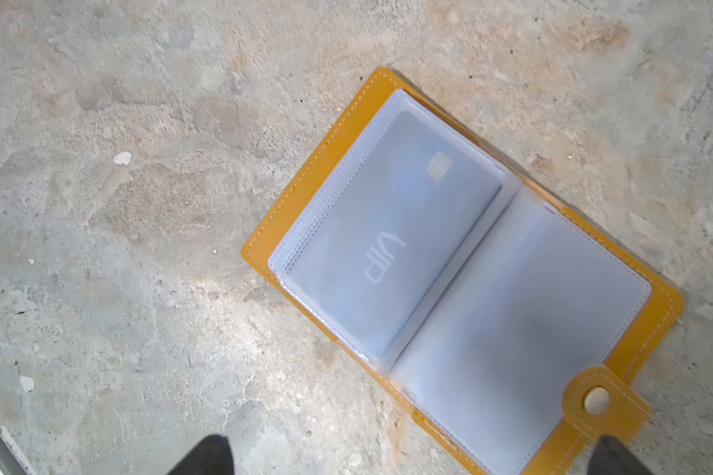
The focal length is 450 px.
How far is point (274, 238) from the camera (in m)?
0.209
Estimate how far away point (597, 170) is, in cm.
19.8
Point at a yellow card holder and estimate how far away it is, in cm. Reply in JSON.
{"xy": [660, 321], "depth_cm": 18.0}
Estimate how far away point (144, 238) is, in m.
0.224
